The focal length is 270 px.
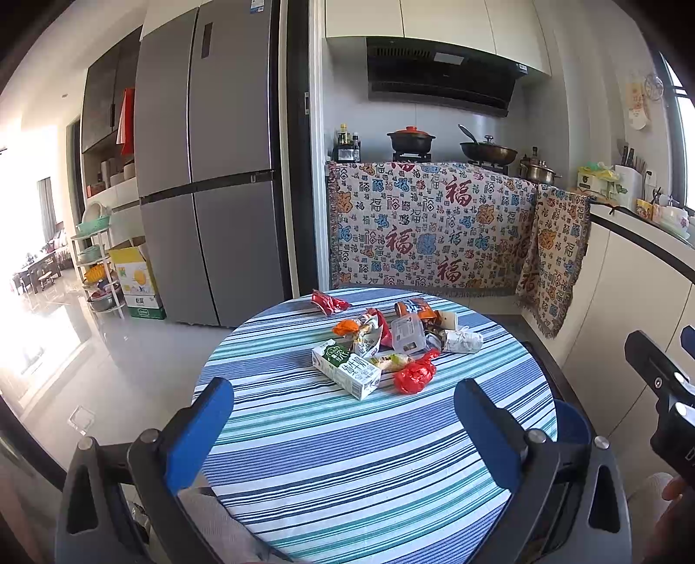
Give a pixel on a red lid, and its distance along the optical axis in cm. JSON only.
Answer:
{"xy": [411, 130], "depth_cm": 115.0}

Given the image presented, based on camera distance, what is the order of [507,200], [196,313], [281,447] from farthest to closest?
[196,313] > [507,200] > [281,447]

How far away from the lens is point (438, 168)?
3.148 feet

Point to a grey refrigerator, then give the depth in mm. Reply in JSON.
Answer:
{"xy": [204, 174], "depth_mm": 1020}

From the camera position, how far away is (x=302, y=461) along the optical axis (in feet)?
1.015

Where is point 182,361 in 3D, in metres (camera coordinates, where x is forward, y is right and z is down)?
(1.199, -0.852, 0.335)

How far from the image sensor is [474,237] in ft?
3.515

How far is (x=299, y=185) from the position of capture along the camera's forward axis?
1004 mm

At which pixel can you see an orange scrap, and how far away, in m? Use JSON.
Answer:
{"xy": [346, 326], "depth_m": 0.515}

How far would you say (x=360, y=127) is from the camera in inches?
55.63

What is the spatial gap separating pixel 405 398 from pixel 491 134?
70.48 inches

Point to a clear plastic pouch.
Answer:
(408, 334)

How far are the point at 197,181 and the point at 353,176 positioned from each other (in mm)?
733

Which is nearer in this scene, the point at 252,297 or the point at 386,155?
the point at 252,297

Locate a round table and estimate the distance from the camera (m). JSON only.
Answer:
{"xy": [382, 469], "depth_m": 0.297}

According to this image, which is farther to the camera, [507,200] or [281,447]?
[507,200]

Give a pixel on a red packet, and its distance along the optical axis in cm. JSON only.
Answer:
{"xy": [328, 303], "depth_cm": 61.1}

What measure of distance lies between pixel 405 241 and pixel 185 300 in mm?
1233

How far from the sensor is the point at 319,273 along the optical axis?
46.37 inches

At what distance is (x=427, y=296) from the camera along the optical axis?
71.1 cm

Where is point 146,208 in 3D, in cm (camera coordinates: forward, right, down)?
(110.3, -107.6, -48.9)

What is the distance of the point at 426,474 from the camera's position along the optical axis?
0.283 m

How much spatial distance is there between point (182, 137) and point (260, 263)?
77.3 centimetres
